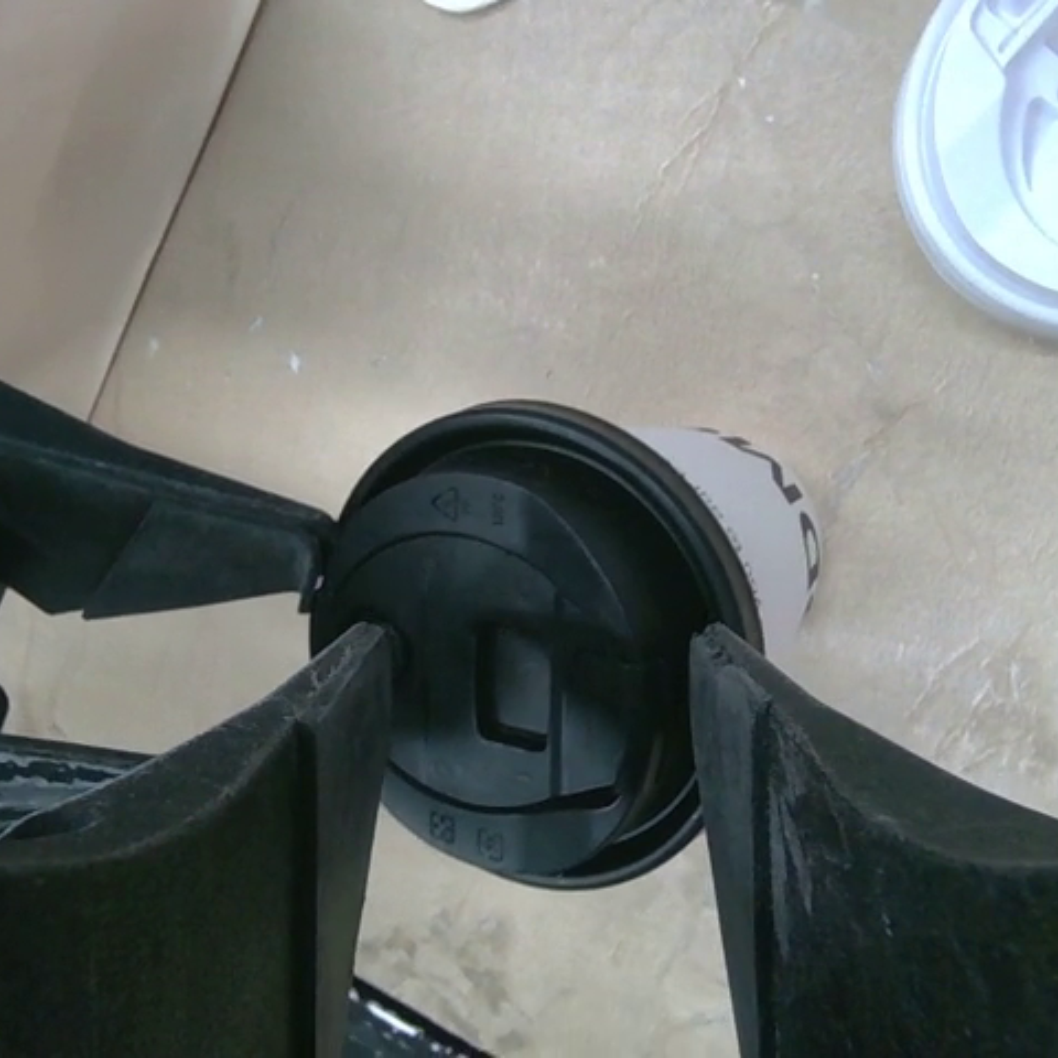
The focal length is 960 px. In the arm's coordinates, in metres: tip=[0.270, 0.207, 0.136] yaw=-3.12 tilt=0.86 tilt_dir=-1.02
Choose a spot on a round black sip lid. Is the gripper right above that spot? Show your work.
Round black sip lid: at (534, 549)
Going straight down, the gripper lands at: (547, 638)
Offset right in the image ≈ -0.003 m
Offset up in the image ≈ 0.014 m
Image right, in the arm's axes = (cos(yaw), sin(yaw)) = (cos(-3.12), sin(-3.12)) = (-1.000, -0.022)
Image up, in the arm's axes = (-sin(yaw), cos(yaw)) = (0.022, -1.000)
Move = offset right × image right + offset up × image up = -0.003 × (-1.000, -0.022) + 0.014 × (0.022, -1.000) = (0.003, -0.014) m
Target = tip + move = (0.270, 0.207) + (0.003, -0.014) = (0.273, 0.193) m
Length of the move = √(0.003² + (-0.014)²) = 0.014 m
Lined up (within 0.02 m)? 0.014 < 0.02, so yes
